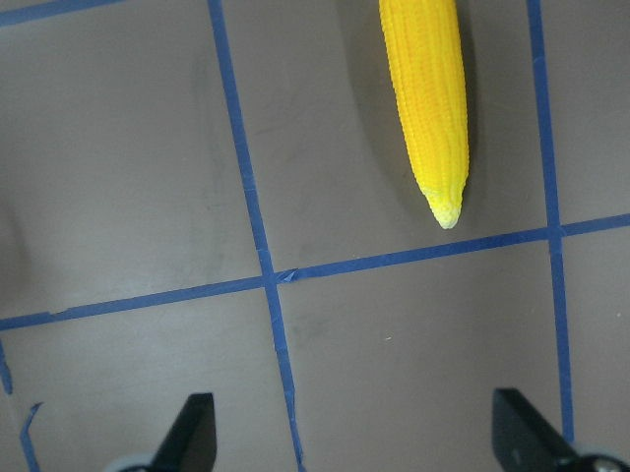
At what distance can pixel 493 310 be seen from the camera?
391mm

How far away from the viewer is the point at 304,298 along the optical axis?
15.34 inches

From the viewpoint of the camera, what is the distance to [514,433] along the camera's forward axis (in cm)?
12.9

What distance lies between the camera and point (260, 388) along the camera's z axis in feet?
1.335

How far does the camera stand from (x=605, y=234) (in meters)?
0.377

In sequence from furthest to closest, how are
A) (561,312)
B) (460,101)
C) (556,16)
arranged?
(561,312) > (556,16) > (460,101)

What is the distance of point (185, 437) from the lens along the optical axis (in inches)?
4.66

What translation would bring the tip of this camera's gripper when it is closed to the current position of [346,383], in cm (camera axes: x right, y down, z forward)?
(1.4, 7.1, 24.5)

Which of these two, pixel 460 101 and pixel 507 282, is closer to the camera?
pixel 460 101

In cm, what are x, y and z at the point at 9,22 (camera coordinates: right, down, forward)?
(-23.4, -16.5, 34.6)

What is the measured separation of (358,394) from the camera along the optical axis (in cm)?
40.8

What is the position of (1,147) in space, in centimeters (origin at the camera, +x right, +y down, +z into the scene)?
(-25.2, -7.2, 36.5)

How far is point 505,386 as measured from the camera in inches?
16.04

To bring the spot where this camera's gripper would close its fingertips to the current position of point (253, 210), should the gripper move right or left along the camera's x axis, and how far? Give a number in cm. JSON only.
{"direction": "left", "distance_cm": 6.4}

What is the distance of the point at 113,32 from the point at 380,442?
0.411 metres

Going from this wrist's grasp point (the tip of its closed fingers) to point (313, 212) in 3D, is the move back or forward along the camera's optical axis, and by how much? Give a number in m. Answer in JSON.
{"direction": "forward", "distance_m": 0.215}

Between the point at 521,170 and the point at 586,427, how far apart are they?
24.5 cm

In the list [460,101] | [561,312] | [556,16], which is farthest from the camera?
[561,312]

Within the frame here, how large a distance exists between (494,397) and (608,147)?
12.03 inches

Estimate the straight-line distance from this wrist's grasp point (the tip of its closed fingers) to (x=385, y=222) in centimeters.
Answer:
23.2

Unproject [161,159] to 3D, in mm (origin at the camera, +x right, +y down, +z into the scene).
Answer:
(-124, -63, 367)

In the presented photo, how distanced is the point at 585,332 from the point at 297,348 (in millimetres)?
250

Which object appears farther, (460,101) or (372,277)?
(372,277)

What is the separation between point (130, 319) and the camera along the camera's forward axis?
1.294 ft

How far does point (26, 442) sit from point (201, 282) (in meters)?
0.230

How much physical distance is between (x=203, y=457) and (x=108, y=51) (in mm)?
326
